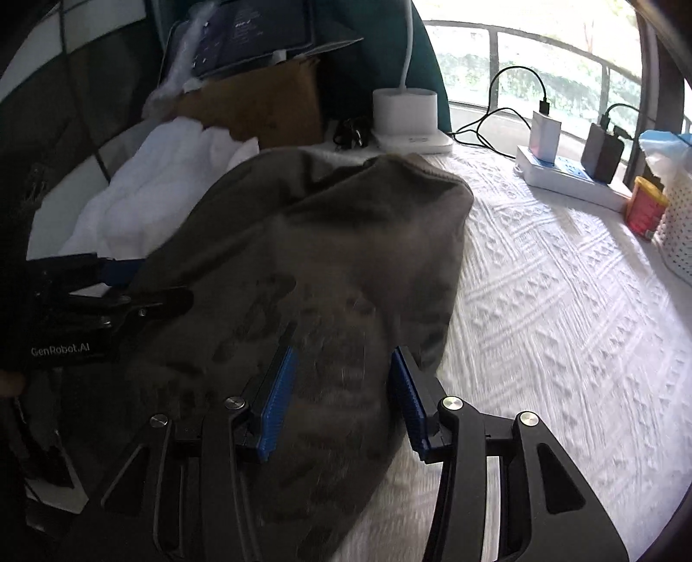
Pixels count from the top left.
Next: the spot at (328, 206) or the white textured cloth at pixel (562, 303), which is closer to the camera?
The white textured cloth at pixel (562, 303).

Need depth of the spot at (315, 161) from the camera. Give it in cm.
21.8 cm.

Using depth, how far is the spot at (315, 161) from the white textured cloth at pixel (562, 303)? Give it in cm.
22.7 cm.

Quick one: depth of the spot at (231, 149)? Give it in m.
0.265 m.

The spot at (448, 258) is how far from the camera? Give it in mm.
161 mm.

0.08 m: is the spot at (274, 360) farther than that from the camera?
Yes.

